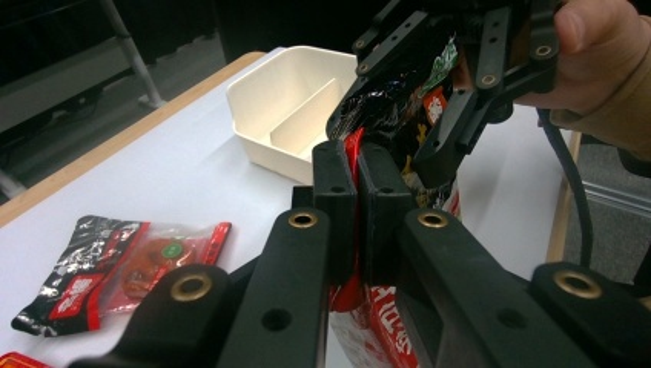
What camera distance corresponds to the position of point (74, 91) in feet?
5.075

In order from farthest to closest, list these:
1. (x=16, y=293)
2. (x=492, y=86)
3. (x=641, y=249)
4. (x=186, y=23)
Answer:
(x=186, y=23) > (x=641, y=249) > (x=16, y=293) > (x=492, y=86)

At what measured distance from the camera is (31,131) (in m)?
1.762

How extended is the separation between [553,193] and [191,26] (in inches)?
102.10

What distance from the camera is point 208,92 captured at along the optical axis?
552 mm

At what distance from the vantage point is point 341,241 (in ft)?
0.274

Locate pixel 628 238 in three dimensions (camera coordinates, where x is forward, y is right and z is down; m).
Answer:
(1.140, 1.045, 0.187)

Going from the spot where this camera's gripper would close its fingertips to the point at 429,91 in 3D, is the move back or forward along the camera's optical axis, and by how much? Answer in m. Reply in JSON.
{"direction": "forward", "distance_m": 0.039}

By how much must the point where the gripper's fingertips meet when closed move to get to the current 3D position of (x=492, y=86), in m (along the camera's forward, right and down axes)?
(0.027, 0.063, -0.035)

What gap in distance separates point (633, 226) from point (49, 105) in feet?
7.900

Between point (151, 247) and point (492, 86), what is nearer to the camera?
point (492, 86)

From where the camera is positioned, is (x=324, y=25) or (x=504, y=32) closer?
(x=504, y=32)

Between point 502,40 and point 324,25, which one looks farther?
point 324,25

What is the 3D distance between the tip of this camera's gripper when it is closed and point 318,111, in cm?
31.0

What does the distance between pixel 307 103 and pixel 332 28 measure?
0.952 meters

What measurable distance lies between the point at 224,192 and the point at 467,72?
11.39 inches

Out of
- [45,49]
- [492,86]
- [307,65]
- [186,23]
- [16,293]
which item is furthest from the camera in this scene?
[186,23]

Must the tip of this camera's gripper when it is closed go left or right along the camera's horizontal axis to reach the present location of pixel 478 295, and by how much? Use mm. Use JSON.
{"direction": "right", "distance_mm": 20}

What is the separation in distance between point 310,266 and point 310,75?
406mm

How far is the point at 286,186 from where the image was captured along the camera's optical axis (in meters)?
0.376

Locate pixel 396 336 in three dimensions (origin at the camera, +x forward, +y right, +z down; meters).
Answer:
(0.115, 0.025, 0.053)

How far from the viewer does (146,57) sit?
2.173 meters

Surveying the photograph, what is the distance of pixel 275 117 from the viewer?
430mm

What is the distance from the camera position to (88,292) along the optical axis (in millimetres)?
280

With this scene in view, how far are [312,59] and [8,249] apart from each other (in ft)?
1.293

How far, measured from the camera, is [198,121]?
0.489 meters

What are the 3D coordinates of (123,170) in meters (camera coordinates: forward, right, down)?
(0.421, -0.256, -0.017)
